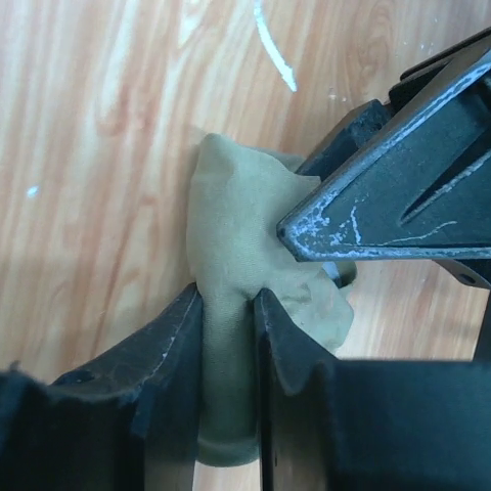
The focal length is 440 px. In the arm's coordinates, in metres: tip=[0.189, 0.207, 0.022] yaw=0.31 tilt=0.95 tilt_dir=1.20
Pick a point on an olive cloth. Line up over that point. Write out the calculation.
Olive cloth: at (247, 188)
Going straight down, the gripper lands at: (205, 287)
Offset right in the picture ≈ -0.005 m (measured in the arm's xy plane; from this camera angle, the point appears right of the landing spot)
Offset up in the picture ≈ 0.037 m
Picture right, in the arm's axes = (cos(yaw), sin(yaw)) = (cos(0.31), sin(0.31)) = (0.952, 0.305)
Picture up, in the arm's axes = (-sin(yaw), cos(yaw)) = (-0.305, 0.952)
Move = offset right · picture right + offset up · picture up = -0.005 · (0.952, 0.305) + 0.037 · (-0.305, 0.952) = (-0.016, 0.034) m
Target = tip + move = (0.189, 0.207) + (-0.016, 0.034) = (0.173, 0.241) m
Distance to move = √((-0.016)² + 0.034²) = 0.038 m
Lined up already (within 0.02 m)? 0.038 ≥ 0.02, so no
